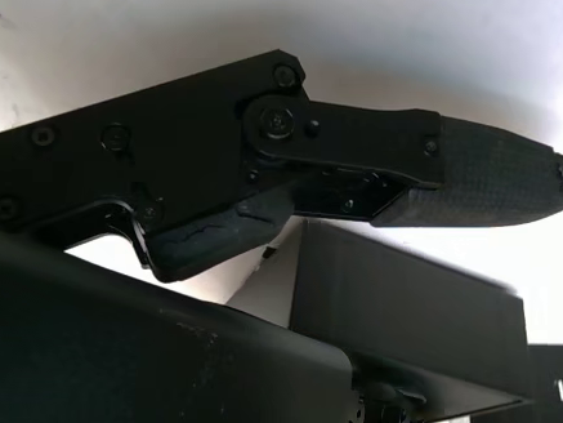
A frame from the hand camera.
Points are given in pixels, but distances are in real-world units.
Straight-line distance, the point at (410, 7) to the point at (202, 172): 5.7 centimetres.
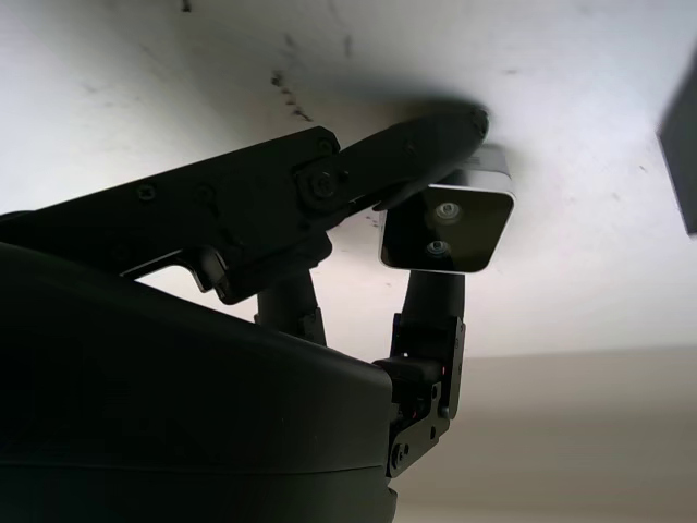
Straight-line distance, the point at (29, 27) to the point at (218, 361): 10.1 centimetres.
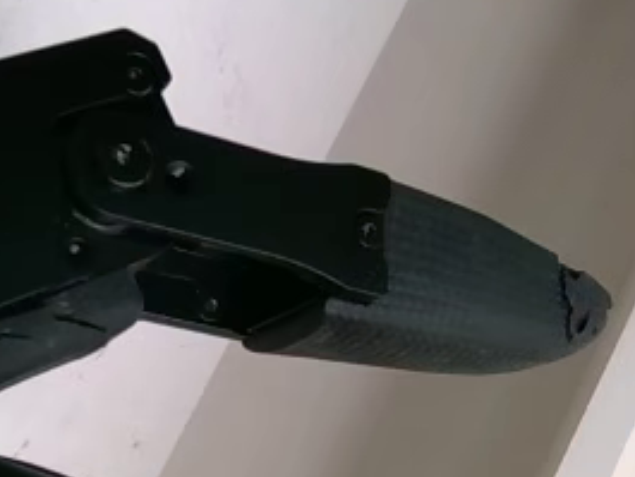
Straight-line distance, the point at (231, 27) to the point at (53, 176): 37.5 centimetres.
